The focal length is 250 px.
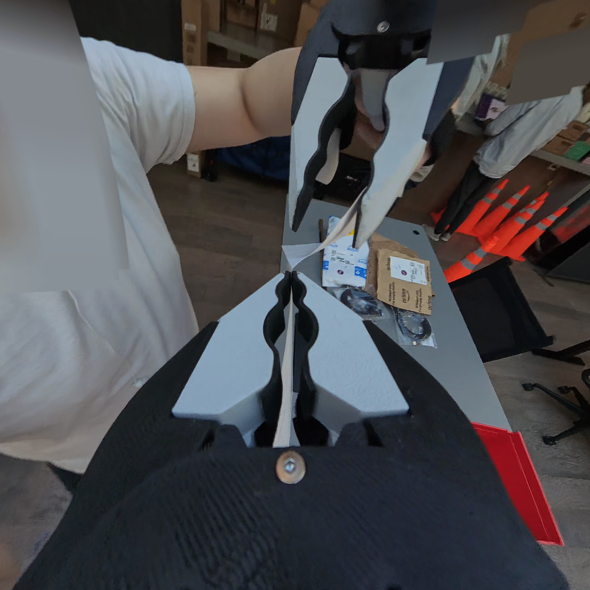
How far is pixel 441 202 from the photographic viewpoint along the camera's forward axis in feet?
10.657

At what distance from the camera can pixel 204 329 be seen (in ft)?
0.302

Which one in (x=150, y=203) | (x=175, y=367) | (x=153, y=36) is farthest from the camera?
(x=153, y=36)

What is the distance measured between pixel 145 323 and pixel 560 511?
250.1 centimetres

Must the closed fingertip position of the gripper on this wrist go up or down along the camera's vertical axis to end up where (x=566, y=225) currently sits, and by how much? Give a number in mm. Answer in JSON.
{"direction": "up", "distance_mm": 820}

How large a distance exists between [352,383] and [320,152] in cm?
13.6

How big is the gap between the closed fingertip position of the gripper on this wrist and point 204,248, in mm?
2033

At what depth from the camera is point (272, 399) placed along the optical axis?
75mm

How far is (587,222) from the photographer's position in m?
2.768

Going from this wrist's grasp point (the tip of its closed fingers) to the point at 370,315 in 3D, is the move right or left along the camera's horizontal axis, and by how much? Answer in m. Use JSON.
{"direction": "right", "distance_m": 0.253}

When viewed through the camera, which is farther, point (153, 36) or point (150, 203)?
point (153, 36)

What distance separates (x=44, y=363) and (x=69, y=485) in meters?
0.867

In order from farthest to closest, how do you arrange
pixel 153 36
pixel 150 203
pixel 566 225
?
pixel 566 225
pixel 153 36
pixel 150 203

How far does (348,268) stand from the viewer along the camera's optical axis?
954mm

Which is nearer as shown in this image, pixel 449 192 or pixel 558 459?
pixel 558 459

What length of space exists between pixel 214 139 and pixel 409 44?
0.322 meters

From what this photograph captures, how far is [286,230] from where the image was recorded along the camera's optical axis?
1051mm

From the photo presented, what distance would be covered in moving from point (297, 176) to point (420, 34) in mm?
92

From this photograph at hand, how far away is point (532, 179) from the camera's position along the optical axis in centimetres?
294.3

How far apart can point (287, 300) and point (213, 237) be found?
2.149 m

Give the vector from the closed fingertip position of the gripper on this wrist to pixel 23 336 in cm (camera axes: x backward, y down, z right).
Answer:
(-7.7, 5.2, -25.1)

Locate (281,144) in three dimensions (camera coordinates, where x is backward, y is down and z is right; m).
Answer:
(-2.300, -1.401, -0.124)

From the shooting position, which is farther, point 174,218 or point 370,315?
point 174,218

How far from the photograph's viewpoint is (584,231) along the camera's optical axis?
2805 mm

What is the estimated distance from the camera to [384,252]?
100.6 cm

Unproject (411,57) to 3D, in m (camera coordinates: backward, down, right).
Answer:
(-0.134, -0.129, 0.063)

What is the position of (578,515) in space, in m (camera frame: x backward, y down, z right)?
(-1.513, 1.350, 1.731)
